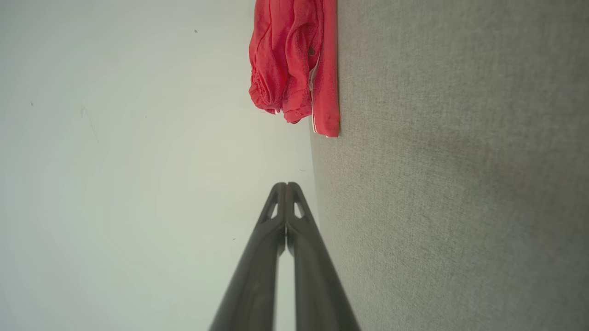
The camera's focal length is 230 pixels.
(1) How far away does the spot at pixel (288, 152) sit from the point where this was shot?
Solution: ~585 millimetres
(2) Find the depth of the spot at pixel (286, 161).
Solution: ~594 millimetres
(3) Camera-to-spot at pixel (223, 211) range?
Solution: ~623 millimetres
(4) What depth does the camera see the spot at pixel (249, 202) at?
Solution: ~619 millimetres
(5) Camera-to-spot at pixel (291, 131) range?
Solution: ~574 millimetres
